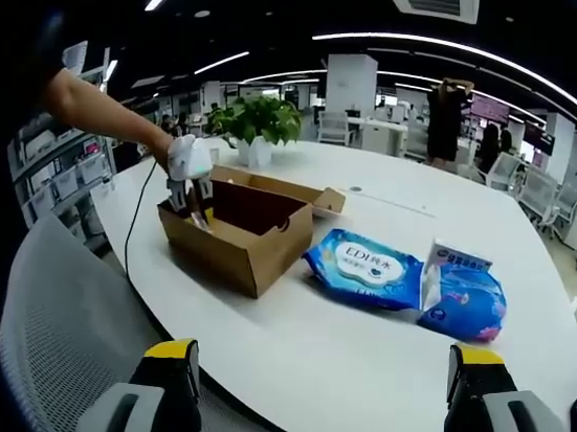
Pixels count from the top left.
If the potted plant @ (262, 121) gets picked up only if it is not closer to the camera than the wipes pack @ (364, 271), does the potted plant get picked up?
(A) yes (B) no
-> A
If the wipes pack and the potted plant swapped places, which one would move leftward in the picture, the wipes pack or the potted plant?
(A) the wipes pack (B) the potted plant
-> A
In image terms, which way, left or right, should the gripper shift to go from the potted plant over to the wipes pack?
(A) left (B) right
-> B
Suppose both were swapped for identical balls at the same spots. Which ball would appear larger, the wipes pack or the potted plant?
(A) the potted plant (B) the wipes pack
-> B
